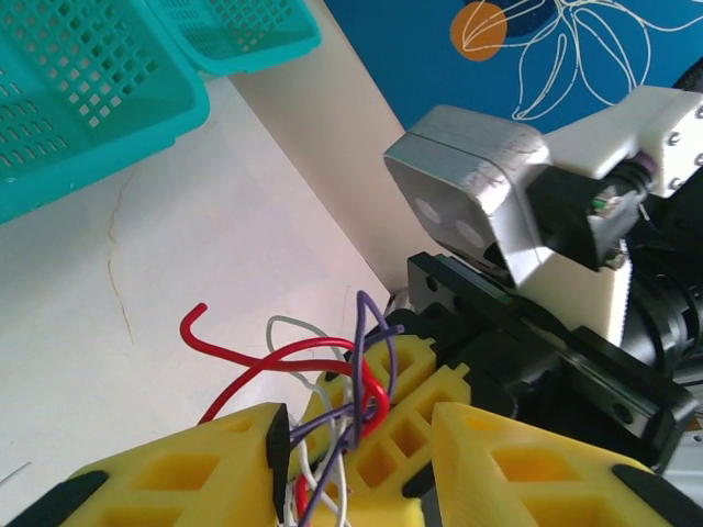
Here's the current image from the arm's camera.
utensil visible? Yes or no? no
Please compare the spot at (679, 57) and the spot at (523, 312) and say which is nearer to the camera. the spot at (523, 312)
